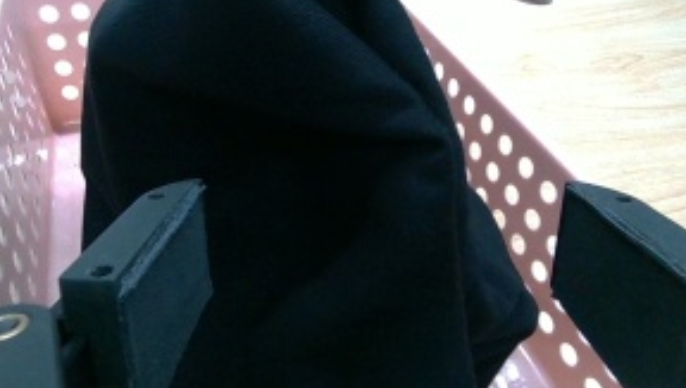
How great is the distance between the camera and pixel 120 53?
12.0 centimetres

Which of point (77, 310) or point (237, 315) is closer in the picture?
point (77, 310)

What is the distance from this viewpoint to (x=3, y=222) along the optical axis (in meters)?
0.188

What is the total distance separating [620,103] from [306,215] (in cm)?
36.6

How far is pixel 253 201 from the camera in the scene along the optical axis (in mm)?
120

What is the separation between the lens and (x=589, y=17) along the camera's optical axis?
507mm

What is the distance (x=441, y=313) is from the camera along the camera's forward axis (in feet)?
0.377

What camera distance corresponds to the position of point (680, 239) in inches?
3.06

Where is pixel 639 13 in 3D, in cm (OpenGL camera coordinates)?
(30.7, 18.7, -53.0)

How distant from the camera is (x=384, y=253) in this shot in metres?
0.109

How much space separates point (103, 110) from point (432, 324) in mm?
95

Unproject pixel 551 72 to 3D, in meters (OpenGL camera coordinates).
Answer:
(0.170, 0.099, -0.421)

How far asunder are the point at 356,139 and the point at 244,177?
3.0cm

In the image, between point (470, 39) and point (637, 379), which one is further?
point (470, 39)

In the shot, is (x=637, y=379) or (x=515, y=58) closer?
(x=637, y=379)

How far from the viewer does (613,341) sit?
8.5 cm

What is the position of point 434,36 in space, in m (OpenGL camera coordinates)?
(0.046, 0.080, -0.261)

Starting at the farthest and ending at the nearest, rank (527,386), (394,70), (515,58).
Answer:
1. (515,58)
2. (527,386)
3. (394,70)

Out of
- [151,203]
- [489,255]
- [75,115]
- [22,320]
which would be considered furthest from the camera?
[75,115]

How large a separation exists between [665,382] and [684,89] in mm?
439

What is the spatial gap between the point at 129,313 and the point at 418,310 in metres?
0.065

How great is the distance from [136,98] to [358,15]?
5.8 cm

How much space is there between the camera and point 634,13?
528 millimetres
